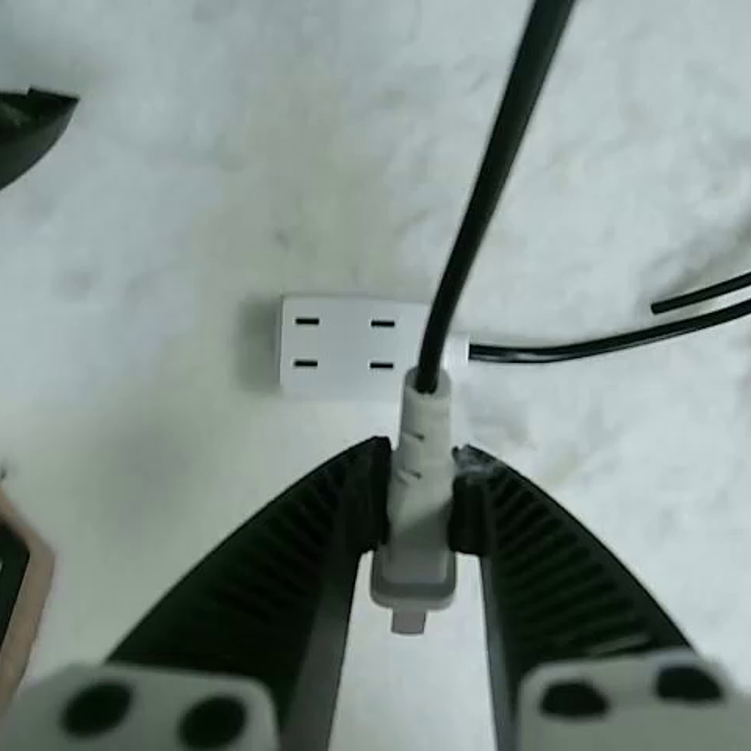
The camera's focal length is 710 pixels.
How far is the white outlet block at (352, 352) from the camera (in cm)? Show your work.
Real size ≈ 3.2 cm
Endpoints: (352, 298), (352, 398)
Size in pixels = 398 − 298 = 100 px
Depth = focal length × real size ÷ size in pixels = 710 × 3.2 ÷ 100 = 22.7 cm
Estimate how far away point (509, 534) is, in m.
0.111
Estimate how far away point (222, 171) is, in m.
0.229
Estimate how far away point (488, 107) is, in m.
0.233
